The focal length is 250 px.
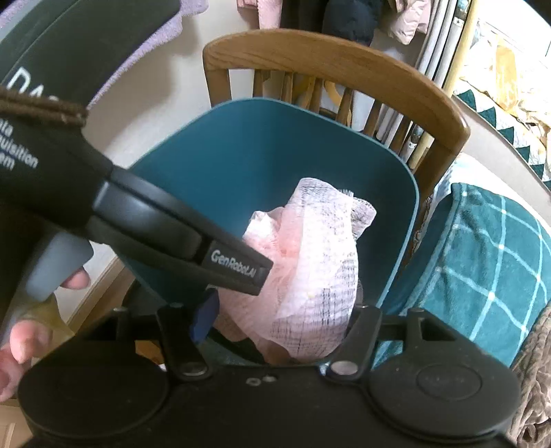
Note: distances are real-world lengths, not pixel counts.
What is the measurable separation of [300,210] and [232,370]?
92 mm

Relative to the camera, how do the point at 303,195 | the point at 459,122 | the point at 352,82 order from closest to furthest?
the point at 303,195 → the point at 459,122 → the point at 352,82

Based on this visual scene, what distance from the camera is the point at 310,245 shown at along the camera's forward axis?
121mm

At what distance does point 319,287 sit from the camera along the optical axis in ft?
0.366

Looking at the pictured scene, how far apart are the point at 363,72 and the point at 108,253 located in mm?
1012

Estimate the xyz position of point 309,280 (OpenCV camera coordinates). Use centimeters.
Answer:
(1.8, 2.0, 11.3)

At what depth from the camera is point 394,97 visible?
31.3 centimetres

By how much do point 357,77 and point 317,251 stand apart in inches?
13.64

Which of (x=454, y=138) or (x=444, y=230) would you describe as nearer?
(x=454, y=138)

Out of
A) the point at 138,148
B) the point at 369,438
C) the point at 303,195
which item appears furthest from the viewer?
the point at 138,148

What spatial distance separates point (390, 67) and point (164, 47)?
0.685 metres

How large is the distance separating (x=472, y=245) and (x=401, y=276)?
15.0 centimetres

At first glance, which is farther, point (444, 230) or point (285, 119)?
point (444, 230)

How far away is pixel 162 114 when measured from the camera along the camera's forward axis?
0.771 meters

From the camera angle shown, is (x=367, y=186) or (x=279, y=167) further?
(x=279, y=167)

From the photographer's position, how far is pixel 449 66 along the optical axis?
0.712 meters

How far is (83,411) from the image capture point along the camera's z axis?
3.3 centimetres

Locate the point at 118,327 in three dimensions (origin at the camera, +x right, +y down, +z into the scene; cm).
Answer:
(-5.3, 3.2, 7.4)

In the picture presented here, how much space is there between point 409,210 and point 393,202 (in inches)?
1.52

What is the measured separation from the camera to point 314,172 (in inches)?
12.08

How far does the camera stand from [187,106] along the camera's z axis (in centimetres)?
85.4

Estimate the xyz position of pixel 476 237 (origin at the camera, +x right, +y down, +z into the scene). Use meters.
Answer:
(0.356, 0.004, 0.338)

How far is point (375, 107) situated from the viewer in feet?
1.192
